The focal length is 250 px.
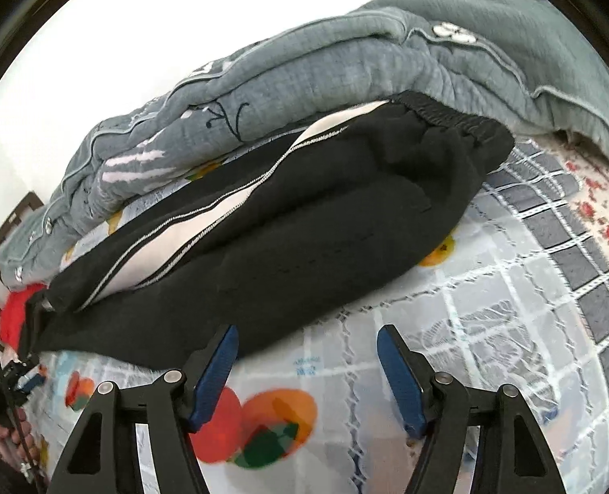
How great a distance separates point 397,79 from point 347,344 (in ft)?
1.046

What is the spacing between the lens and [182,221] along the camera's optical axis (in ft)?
0.734

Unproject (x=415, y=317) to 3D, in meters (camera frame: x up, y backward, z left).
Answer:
(-0.037, -0.119, -0.059)

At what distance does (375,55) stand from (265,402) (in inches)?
14.34

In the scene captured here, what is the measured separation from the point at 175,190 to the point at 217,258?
0.259 meters

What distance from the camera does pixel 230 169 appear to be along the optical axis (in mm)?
318

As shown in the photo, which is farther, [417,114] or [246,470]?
[417,114]

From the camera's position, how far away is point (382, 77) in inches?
10.04

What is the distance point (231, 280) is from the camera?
0.165 meters

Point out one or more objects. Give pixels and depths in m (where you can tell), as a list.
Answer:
- checked bedsheet [504,295]: 0.104 m
- red pillow [15,315]
- gathered waistband [456,114]: 0.174 m
- folded black pants [323,247]: 0.153 m
- rolled grey quilt [343,70]: 0.255 m

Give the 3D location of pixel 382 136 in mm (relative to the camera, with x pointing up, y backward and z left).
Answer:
(97, -195, -67)

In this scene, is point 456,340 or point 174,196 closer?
point 456,340

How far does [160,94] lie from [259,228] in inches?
24.96

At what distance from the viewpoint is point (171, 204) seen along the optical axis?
330 millimetres

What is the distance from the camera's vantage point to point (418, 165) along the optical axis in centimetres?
16.0

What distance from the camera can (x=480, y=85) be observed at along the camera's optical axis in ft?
0.708

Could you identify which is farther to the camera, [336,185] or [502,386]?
[336,185]

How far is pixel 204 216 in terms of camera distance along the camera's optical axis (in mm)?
224
